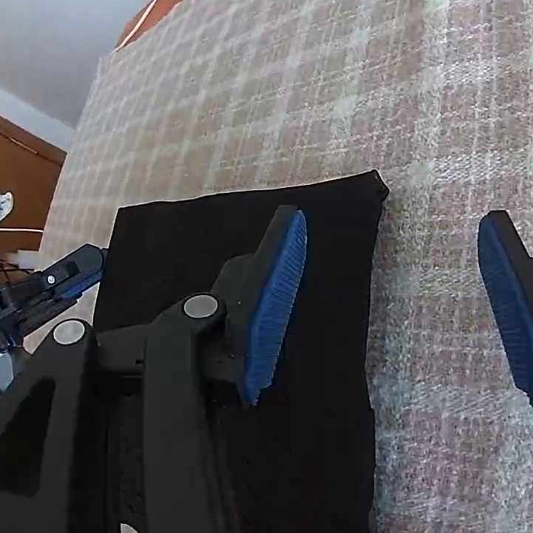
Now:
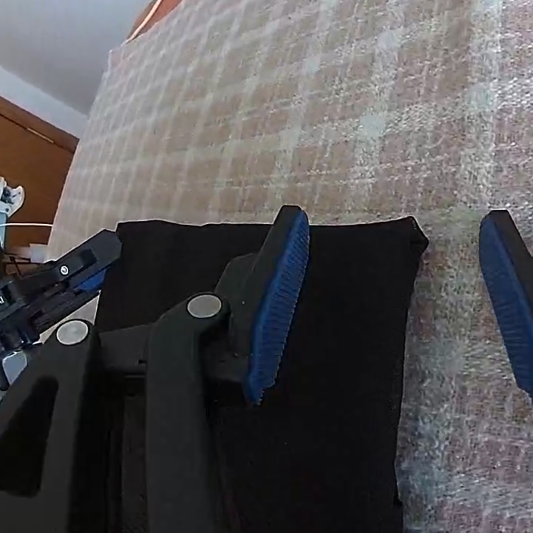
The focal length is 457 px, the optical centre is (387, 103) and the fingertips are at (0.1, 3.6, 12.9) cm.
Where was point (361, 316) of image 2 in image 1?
[336, 252]
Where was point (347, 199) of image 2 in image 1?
[325, 166]
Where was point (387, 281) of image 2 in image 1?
[358, 226]
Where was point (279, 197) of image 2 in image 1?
[267, 171]
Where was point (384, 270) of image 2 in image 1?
[355, 216]
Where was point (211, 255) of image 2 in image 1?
[211, 228]
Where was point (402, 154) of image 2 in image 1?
[368, 127]
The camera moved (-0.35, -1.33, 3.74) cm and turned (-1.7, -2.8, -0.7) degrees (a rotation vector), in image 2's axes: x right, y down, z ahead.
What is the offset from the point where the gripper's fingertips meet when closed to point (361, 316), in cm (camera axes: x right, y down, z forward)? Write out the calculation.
Match in image 1: (336, 252)
Lens distortion: too large to triangulate
Depth by eye ≈ 12.2 cm
Right of the camera ≈ -0.7 cm
Down from the camera ≈ 6.2 cm
From the fingertips = (right, down, depth) − fingertips = (-0.7, 6.2, 12.2) − (0.1, 3.6, 12.9) = (-0.8, 2.6, -0.7) cm
Is that point where the fingertips would close? no
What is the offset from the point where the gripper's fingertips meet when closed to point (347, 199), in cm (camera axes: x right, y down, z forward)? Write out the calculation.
Match in image 1: (325, 166)
Lens distortion: small
Without the rotation = (325, 166) rotated by (1.7, 2.8, 0.7) degrees = (347, 151)
Shift in y = 151 − 199 = -48 px
Pixels from centre = 151 − 103 = 48 px
Depth = (focal length × move down − pixels from centre × move ahead) / shift = (457 × (-1.33) − 48 × 3.74) / (-48) = (-607.81 − 179.52) / (-48) = -787.33 / (-48) = 16.4 cm
Right of the camera = (x − centre x) × depth / focal length = (347 − 387) × 16.4 / 457 = -1.4 cm
Down from the camera = (y − centre y) × depth / focal length = (199 − 103) × 16.4 / 457 = 3.4 cm
From the fingertips = (right, down, depth) − fingertips = (-1.4, 3.4, 16.4) − (0.1, 3.6, 12.9) = (-1.5, -0.2, 3.5) cm
Is that point where the fingertips would close? no
